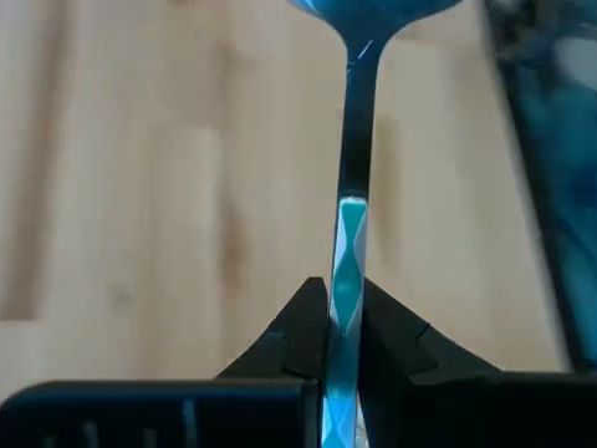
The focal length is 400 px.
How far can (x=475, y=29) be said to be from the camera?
32.8 cm

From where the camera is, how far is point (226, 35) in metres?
0.269

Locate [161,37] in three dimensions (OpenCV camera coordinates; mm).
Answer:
(-88, -119, 257)

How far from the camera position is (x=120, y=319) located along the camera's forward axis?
0.204 metres

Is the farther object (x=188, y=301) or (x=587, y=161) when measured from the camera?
(x=587, y=161)

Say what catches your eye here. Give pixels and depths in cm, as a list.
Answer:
- light-blue-handled spoon (348, 237): 7.9 cm

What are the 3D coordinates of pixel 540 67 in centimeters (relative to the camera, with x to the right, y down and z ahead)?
(20.0, -12.9, 33.1)

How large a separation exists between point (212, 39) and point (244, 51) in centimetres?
2.2

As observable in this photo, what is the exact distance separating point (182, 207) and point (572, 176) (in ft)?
0.940

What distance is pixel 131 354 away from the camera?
201 mm

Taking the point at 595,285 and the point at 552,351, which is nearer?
the point at 552,351

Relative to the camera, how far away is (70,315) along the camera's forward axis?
199 mm

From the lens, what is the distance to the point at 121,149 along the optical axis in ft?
0.753

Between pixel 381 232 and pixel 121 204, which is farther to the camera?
pixel 381 232

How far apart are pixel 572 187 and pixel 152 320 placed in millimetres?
308

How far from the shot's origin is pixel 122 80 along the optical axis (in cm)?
24.2

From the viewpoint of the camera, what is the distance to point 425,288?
250mm

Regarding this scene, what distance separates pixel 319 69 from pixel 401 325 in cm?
23.9
